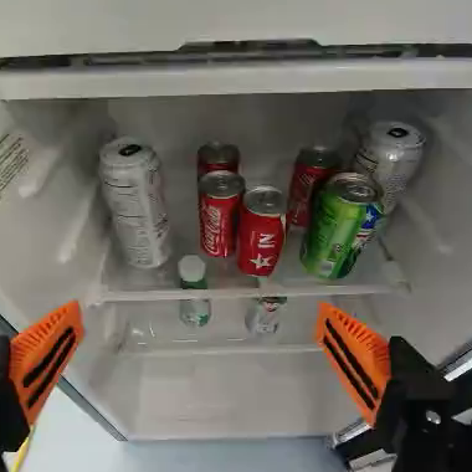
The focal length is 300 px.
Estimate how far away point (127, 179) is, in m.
0.29
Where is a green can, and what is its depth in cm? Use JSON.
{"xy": [345, 208], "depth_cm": 29.7}
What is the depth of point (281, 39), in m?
0.18
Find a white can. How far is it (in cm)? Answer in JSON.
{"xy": [131, 177], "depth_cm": 29.0}
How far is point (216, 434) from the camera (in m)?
0.58
